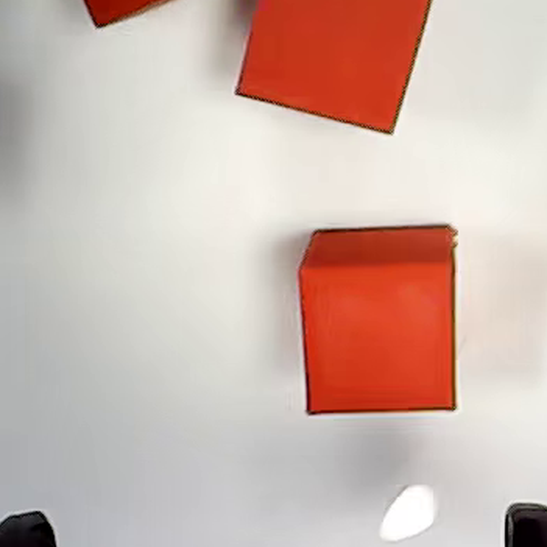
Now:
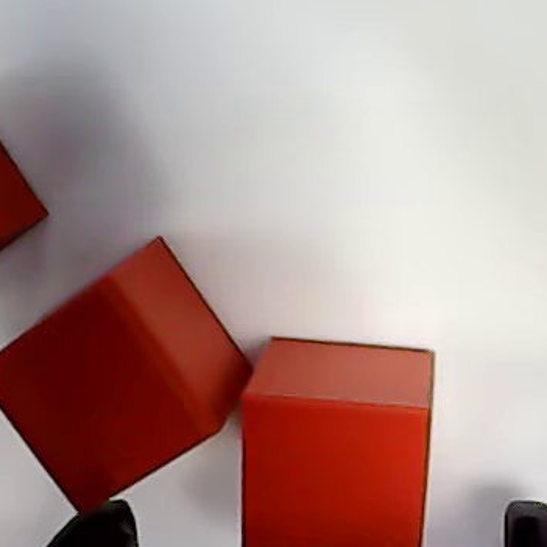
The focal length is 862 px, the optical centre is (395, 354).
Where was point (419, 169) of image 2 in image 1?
out of view
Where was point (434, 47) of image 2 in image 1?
out of view
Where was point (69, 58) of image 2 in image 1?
out of view
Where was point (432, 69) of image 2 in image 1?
out of view
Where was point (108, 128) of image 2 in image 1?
out of view
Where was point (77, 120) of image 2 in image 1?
out of view
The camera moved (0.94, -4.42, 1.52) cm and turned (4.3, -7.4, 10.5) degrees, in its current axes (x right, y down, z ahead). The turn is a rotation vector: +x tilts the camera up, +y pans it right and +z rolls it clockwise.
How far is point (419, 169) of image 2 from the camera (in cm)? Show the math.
Same point in image 1: out of view, so can't triangulate
Depth: about 10.3 cm
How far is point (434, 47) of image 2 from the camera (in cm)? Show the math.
Same point in image 1: out of view, so can't triangulate
Depth: about 9.8 cm
